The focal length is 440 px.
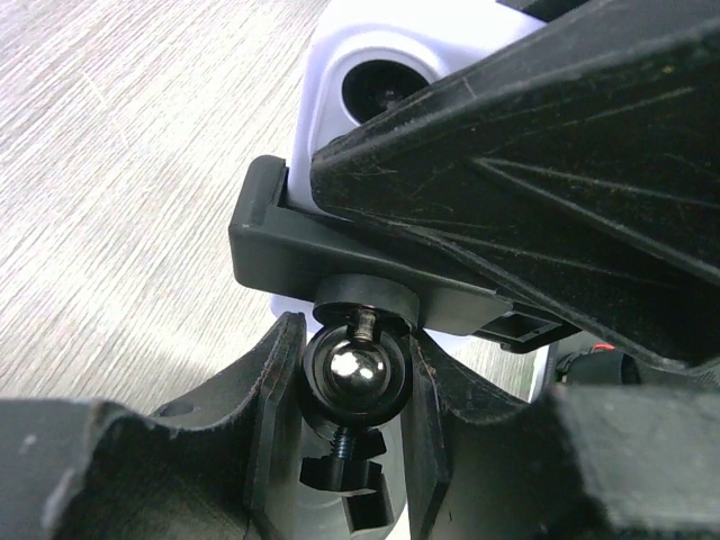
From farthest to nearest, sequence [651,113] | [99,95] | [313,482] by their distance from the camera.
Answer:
[99,95]
[313,482]
[651,113]

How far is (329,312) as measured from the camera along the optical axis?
0.11m

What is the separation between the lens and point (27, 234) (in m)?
0.25

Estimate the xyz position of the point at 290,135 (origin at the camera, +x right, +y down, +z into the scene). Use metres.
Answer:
(-0.055, -0.106, 0.343)

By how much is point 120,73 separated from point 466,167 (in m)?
0.32

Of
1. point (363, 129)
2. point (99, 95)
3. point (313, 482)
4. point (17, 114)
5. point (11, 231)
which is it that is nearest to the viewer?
point (363, 129)

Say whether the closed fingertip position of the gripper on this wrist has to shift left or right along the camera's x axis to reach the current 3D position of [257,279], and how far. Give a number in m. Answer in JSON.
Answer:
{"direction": "left", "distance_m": 0.024}

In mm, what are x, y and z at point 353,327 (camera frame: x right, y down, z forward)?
(-2, 13, 104)

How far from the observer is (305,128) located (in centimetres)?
8.7

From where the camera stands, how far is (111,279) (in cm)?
25.7

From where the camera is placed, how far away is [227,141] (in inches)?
12.59

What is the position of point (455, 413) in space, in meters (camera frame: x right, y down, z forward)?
(0.015, 0.022, 0.068)

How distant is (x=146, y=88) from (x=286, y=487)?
30.5 cm

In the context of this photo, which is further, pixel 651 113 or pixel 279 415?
pixel 279 415

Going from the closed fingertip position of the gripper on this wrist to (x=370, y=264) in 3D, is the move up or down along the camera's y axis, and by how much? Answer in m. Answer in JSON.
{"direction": "up", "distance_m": 0.020}

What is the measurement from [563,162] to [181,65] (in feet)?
1.12

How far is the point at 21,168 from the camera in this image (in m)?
0.26

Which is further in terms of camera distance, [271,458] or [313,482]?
[313,482]

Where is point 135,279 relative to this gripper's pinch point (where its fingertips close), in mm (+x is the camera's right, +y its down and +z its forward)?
(-131, -14, 113)

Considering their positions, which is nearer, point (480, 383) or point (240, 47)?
point (480, 383)

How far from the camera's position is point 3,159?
0.26 m

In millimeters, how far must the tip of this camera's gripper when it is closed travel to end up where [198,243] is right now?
173

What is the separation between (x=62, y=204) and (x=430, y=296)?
0.822ft

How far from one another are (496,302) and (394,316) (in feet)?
0.09

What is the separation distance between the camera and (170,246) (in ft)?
0.91

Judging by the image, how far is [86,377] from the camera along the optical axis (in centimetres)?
23.5
